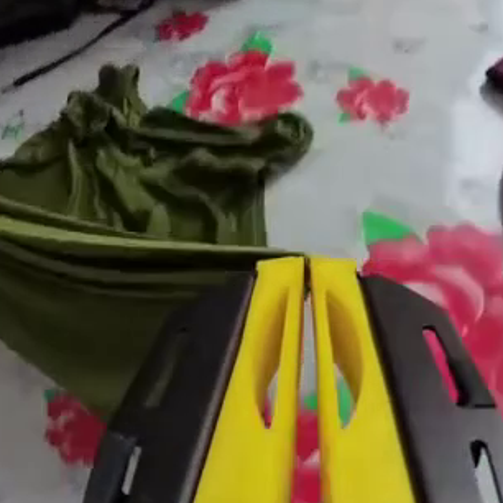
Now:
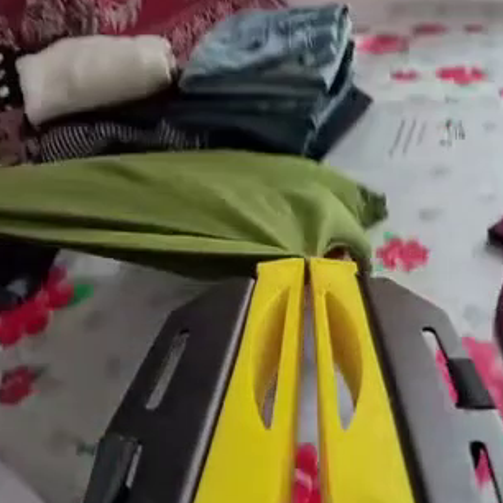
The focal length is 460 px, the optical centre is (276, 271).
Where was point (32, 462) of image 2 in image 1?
out of view
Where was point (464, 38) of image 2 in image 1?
out of view
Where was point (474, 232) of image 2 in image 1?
[465, 73]
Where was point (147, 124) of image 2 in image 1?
out of view
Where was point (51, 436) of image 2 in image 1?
out of view
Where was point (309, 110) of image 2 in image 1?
out of view
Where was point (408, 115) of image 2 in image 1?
out of view
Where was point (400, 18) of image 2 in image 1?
out of view
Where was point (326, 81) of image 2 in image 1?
out of view
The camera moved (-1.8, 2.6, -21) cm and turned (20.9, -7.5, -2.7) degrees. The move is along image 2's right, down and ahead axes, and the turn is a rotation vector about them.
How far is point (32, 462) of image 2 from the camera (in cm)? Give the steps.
In image 1: out of view, so can't triangulate
Depth: about 61.6 cm
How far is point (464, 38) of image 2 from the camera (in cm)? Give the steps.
In image 1: out of view, so can't triangulate
Depth: about 151.6 cm
